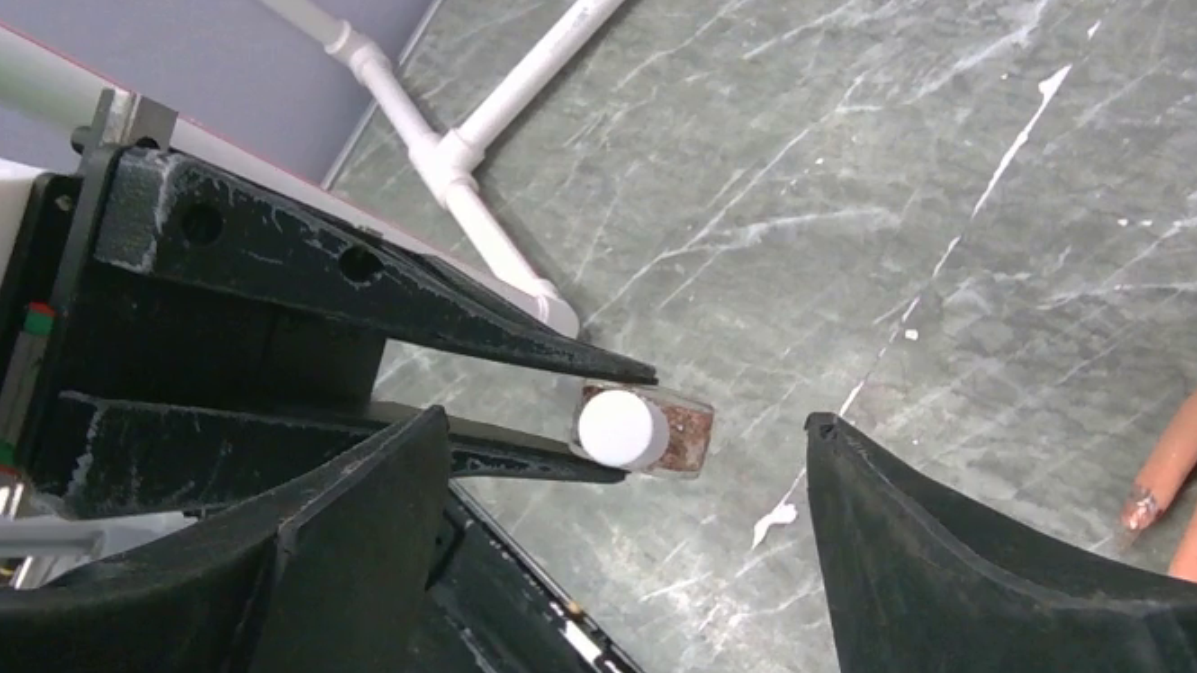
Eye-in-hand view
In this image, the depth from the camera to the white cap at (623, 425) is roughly 17 cm.
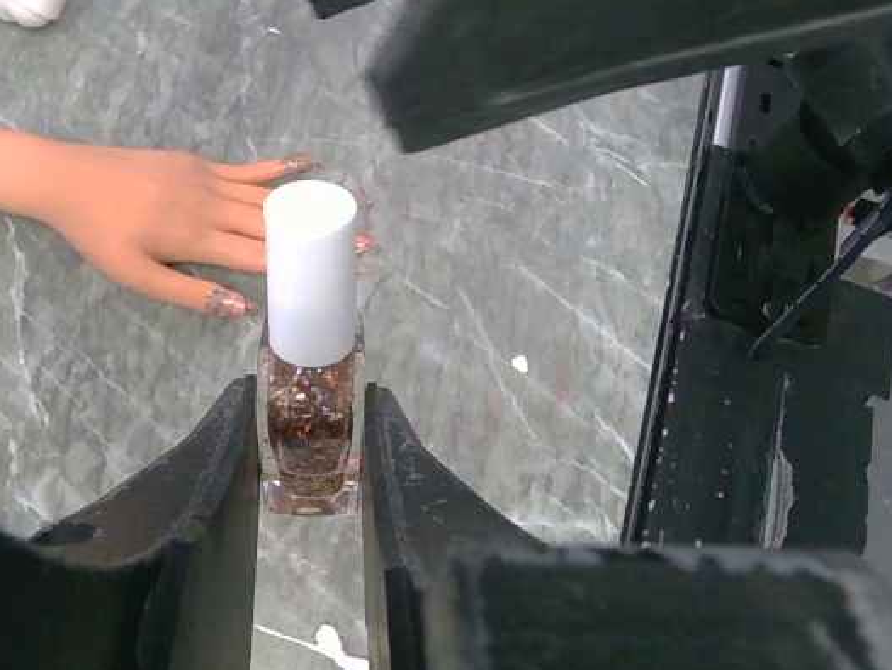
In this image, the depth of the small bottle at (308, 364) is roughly 13 cm.
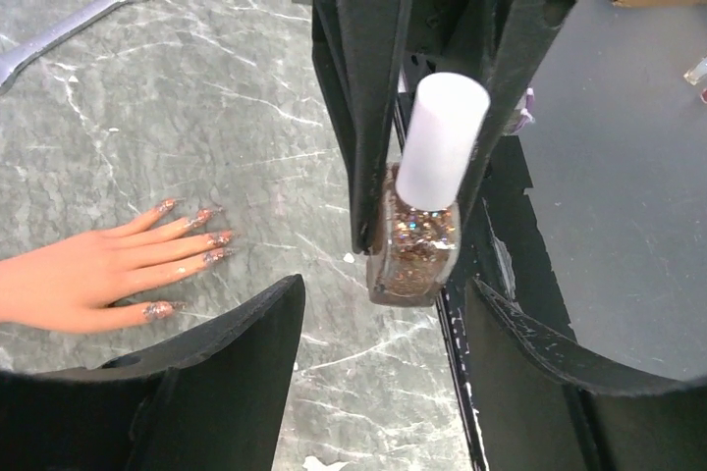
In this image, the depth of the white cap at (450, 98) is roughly 9 cm.
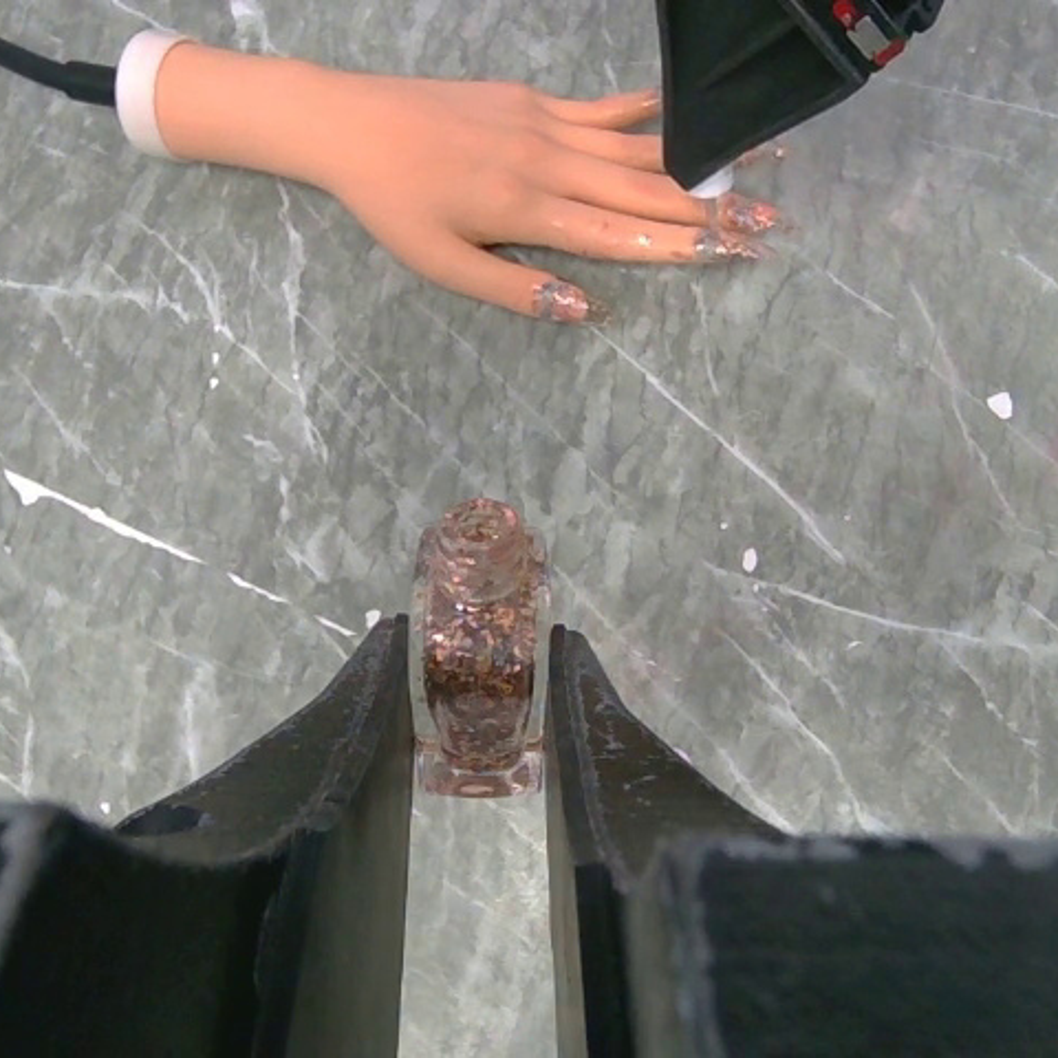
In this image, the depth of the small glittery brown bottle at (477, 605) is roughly 13 cm.
